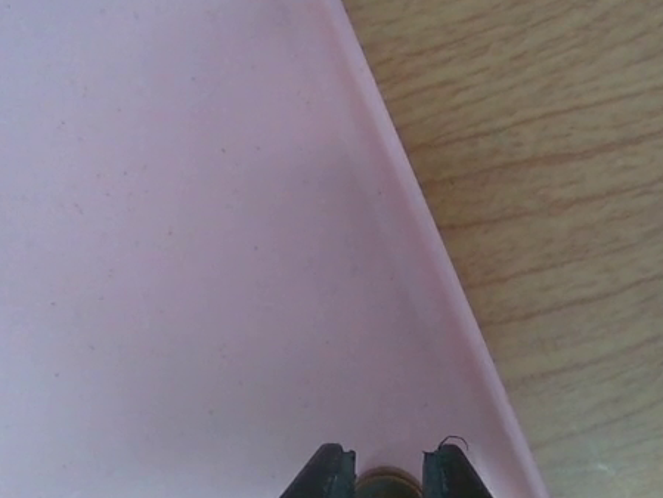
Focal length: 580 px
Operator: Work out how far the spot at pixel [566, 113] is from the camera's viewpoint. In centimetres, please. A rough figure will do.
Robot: Depth: 11 cm.
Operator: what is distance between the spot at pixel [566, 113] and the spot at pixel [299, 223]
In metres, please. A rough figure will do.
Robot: roughly 0.06 m
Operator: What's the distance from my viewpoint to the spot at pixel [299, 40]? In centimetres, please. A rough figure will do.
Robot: I'd say 11 cm.
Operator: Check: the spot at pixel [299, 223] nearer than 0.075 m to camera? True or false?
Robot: false
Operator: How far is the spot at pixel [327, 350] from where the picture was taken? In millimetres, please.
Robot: Its depth is about 113 mm.
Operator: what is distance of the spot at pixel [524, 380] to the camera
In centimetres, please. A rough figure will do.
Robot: The camera is 11 cm from the spot at pixel [524, 380].
